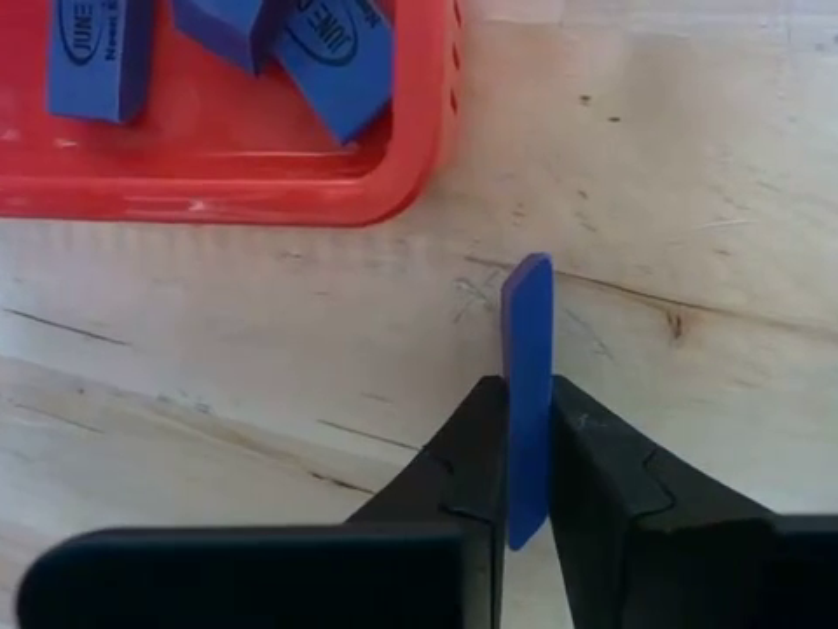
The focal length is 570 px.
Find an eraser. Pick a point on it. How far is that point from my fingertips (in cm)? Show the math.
Where the fingertips would meet: at (534, 410), depth ≈ 10.9 cm
Eraser: at (103, 28), depth ≈ 11.5 cm
Forward = object depth - fingertip depth = 11.5 - 10.9 = 0.6 cm
Right of the fingertips ≈ -8.6 cm
Down from the fingertips ≈ -7.6 cm
Distance = sqrt(forward^2 + right^2 + down^2) = sqrt(0.6^2 + (-8.6)^2 + (-7.6)^2) = 11.5 cm
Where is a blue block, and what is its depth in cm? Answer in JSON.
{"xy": [243, 46], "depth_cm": 10.3}
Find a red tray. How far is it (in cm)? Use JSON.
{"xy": [227, 158], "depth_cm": 12.0}
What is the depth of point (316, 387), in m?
0.124
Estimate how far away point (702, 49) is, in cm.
9.9
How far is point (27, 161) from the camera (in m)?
0.131
